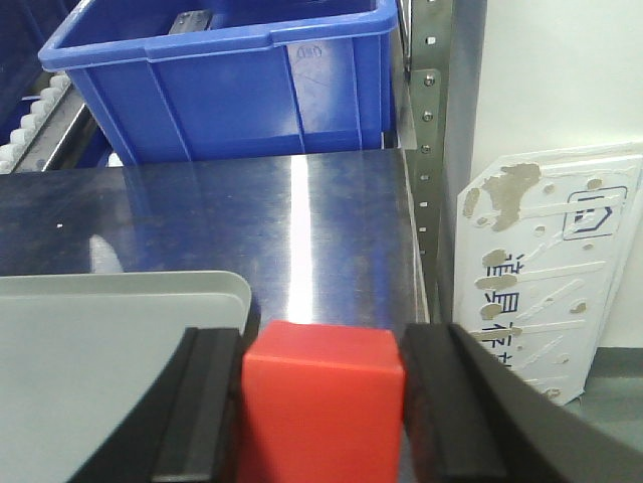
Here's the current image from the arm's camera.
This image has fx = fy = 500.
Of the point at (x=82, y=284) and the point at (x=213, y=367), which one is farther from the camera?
The point at (x=82, y=284)
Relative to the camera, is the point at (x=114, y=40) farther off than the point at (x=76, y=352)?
Yes
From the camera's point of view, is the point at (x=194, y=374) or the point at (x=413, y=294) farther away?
The point at (x=413, y=294)
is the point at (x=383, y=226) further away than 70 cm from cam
No
